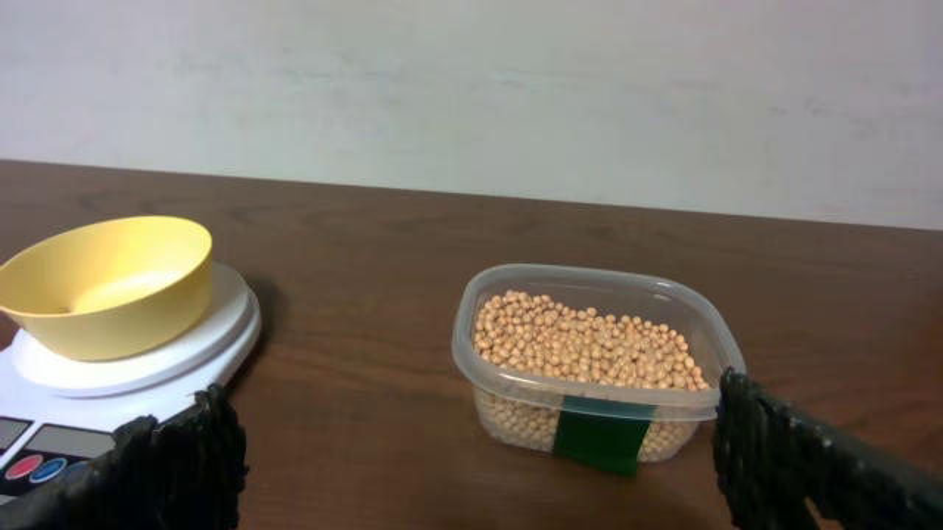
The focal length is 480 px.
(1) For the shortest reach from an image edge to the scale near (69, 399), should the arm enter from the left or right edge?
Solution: left
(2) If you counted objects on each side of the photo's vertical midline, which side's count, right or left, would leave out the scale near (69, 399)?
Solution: right
